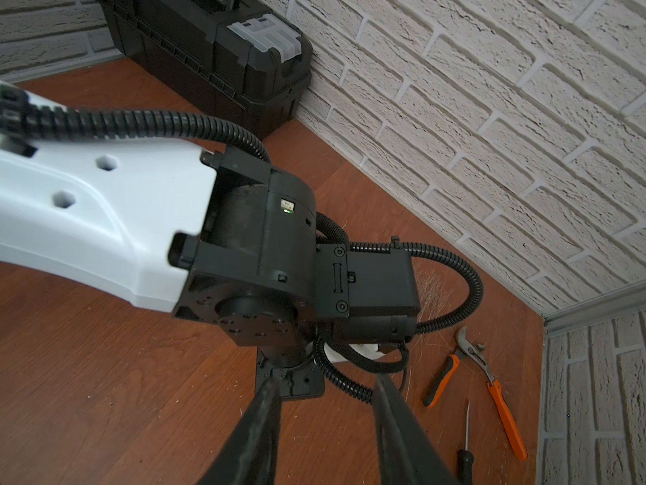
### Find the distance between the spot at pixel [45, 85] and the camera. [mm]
~516 millimetres

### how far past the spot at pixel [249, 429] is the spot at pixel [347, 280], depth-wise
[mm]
~90 millimetres

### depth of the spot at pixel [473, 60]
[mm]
~461 millimetres

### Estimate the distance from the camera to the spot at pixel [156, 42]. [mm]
~534 millimetres

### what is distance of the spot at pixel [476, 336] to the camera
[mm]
~544 millimetres

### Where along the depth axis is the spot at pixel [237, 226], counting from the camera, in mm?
~128 millimetres

